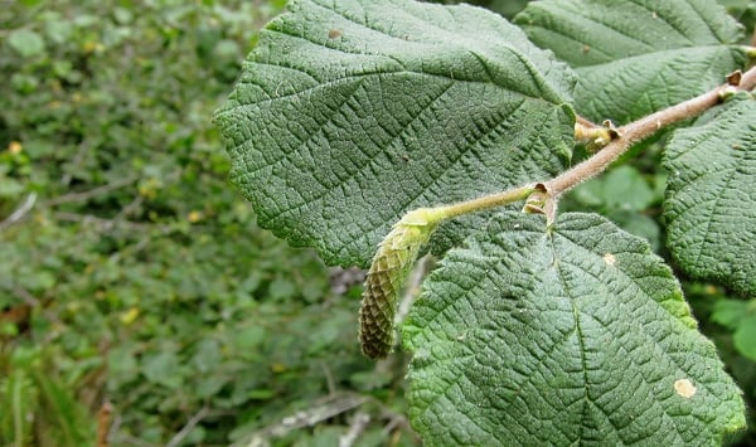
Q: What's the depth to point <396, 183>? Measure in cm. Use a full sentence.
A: Point <396, 183> has a depth from the camera of 21.3cm.
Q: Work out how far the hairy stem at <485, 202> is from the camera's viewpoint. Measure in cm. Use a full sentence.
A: The hairy stem at <485, 202> sits 20.0cm from the camera.
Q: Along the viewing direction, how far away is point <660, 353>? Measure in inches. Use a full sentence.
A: Point <660, 353> sits 7.5in from the camera.
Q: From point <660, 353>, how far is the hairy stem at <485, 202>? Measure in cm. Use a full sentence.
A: The distance from point <660, 353> to the hairy stem at <485, 202> is 4.1cm.
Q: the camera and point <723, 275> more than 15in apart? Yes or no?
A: no
